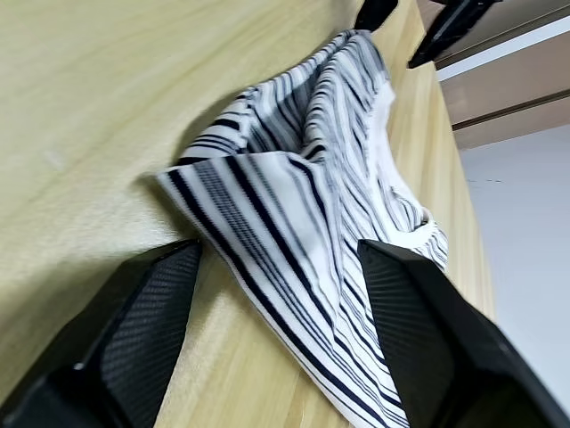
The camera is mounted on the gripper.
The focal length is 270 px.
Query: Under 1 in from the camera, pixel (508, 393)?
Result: No
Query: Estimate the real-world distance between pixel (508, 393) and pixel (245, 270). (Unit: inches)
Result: 3.2 in
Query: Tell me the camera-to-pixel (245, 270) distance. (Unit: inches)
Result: 4.2 in
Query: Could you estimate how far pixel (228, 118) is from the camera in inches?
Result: 4.4 in
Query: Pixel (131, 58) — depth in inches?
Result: 3.7 in
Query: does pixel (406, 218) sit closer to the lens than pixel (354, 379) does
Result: No
